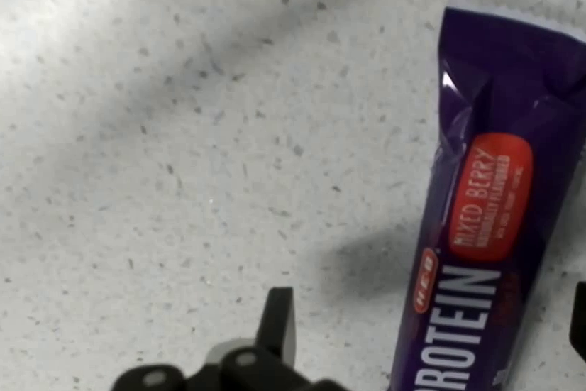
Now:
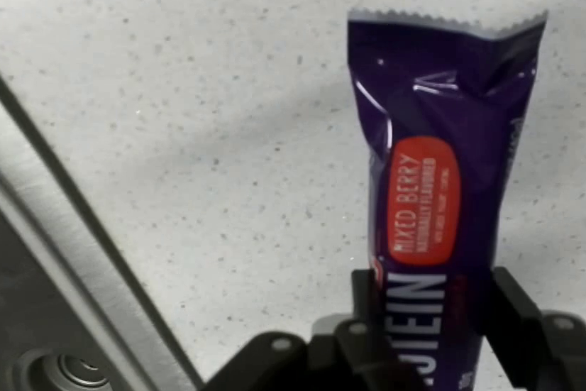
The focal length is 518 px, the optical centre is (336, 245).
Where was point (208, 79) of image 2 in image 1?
[32, 300]
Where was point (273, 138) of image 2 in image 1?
[130, 348]
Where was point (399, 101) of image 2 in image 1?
moved
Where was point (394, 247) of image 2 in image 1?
moved
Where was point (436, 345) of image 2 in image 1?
moved
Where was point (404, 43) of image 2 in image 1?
moved
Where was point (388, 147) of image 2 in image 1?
moved
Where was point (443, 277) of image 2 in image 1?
moved
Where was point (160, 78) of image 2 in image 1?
out of view
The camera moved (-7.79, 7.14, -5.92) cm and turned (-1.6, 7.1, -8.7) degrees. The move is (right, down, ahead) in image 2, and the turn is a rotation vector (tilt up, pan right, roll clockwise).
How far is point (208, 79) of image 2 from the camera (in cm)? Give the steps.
Same point in image 1: (32, 300)
Lens distortion: small
Corrected for the turn = (32, 300) rotated by (1.6, -7.1, 8.7) degrees = (-65, 234)
Disparity in x = -65 - 208 = -273 px
Pixels from centre = -65 - 336 = -401 px
Depth = (focal length * move right - pixels from centre * move ahead) / disparity = (518 * (-7.79) - (-401) * (-5.92)) / (-273) = (-4035.22 - 2373.92) / (-273) = -6409.14 / (-273) = 23.5 cm
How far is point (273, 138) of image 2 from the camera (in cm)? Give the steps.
Same point in image 1: (130, 348)
Lens distortion: small
Corrected for the turn = (130, 348) rotated by (1.6, -7.1, 8.7) degrees = (39, 300)
Disparity in x = 39 - 273 = -234 px
Pixels from centre = 39 - 336 = -297 px
Depth = (focal length * move right - pixels from centre * move ahead) / disparity = (518 * (-7.79) - (-297) * (-5.92)) / (-234) = (-4035.22 - 1758.24) / (-234) = -5793.46 / (-234) = 24.8 cm
